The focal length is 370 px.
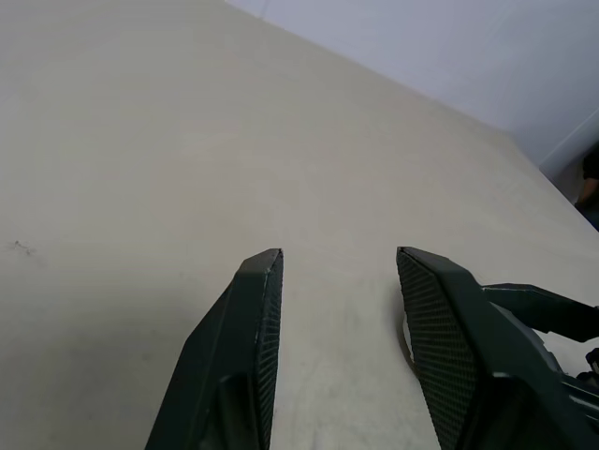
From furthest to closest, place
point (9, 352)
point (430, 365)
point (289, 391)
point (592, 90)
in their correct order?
point (592, 90)
point (289, 391)
point (9, 352)
point (430, 365)

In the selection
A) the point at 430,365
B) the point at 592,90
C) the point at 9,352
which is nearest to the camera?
the point at 430,365

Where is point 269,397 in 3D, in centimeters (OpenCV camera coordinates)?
(-0.6, 3.3, 7.1)

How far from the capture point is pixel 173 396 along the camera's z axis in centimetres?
6.0

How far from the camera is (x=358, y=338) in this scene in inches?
8.09

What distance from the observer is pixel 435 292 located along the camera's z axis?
0.08m

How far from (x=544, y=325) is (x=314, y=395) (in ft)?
0.52

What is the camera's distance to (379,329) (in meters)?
0.22

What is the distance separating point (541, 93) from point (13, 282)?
3.315 feet

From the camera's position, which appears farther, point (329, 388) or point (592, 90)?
point (592, 90)

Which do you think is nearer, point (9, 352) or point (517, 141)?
point (9, 352)

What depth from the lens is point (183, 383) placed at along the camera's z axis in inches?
2.42

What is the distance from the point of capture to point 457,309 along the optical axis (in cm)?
6.8

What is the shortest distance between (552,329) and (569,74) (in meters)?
0.85

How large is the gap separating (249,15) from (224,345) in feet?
2.02

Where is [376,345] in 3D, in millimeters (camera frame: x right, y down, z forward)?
(44, 67, 208)

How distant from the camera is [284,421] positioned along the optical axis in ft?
0.51

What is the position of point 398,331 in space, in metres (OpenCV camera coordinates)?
(0.060, 0.063, 0.224)

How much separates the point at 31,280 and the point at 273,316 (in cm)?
12.2

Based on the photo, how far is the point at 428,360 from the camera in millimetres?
82

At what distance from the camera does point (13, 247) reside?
153 mm

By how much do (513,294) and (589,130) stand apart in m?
0.93
